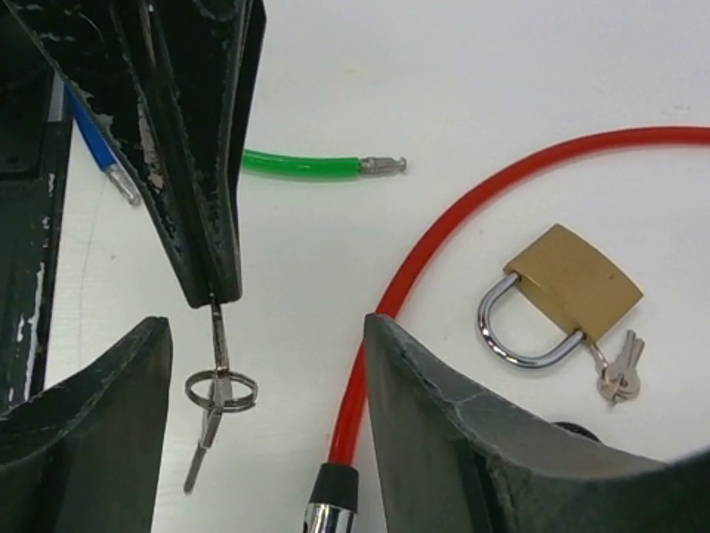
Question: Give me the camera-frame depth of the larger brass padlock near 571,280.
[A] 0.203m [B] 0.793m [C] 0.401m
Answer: [C] 0.401m

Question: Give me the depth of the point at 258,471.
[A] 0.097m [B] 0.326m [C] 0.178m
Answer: [B] 0.326m

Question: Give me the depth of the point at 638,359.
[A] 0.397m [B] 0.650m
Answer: [A] 0.397m

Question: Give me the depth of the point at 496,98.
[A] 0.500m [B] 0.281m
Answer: [A] 0.500m

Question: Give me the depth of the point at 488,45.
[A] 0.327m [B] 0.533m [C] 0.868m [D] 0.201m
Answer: [B] 0.533m

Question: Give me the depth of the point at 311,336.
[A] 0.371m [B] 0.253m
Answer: [A] 0.371m

